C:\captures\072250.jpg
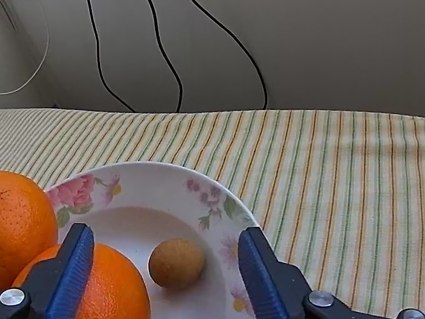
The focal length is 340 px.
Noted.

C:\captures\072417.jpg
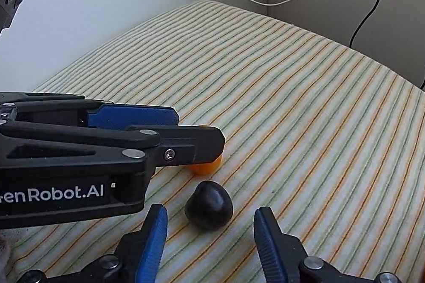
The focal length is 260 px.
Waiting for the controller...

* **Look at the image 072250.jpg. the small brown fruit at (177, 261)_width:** 2.9 centimeters
